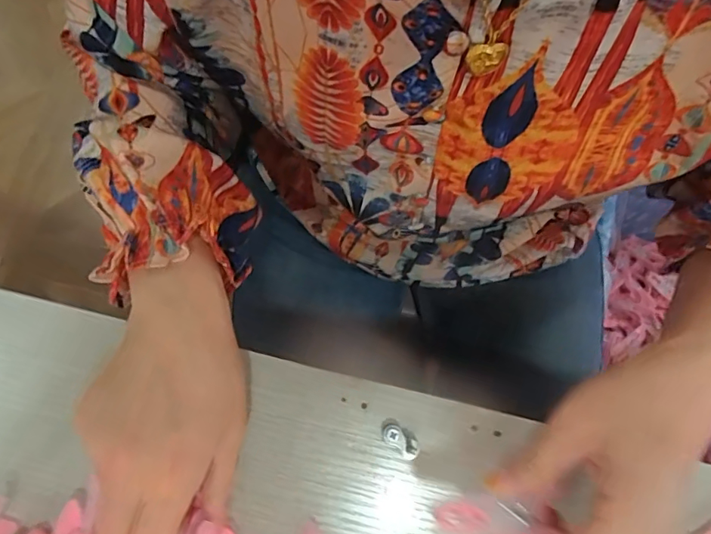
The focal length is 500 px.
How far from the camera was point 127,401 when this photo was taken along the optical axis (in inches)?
9.40

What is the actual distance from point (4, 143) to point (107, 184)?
115.6cm

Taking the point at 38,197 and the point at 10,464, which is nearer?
the point at 10,464

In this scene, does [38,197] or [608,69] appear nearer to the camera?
[608,69]

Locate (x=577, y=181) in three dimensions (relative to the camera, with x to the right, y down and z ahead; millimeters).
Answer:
(134, -51, 298)

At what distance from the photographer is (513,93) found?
23.5 cm

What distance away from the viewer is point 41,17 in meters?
1.286

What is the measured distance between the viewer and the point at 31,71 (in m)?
1.255

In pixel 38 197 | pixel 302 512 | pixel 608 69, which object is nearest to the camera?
pixel 608 69

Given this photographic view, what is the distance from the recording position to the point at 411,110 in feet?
0.847

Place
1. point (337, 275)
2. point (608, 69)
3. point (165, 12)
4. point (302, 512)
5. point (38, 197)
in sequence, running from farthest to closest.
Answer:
1. point (38, 197)
2. point (337, 275)
3. point (302, 512)
4. point (165, 12)
5. point (608, 69)

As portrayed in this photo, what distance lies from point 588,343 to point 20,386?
1.635ft

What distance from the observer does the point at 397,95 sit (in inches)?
9.99

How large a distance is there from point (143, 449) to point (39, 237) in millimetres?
1077

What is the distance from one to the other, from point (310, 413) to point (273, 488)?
0.048 meters

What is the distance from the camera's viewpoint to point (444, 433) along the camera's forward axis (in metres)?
0.306

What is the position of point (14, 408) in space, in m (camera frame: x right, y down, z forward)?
(-0.213, 0.089, 0.310)

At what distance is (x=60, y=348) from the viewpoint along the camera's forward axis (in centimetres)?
31.6

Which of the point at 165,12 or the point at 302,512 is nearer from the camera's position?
the point at 165,12

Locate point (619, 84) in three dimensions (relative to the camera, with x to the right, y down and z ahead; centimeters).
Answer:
(12.6, -8.7, 23.6)

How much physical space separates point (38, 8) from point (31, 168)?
0.446 m

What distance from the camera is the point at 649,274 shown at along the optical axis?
888 millimetres

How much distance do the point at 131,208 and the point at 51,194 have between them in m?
1.065
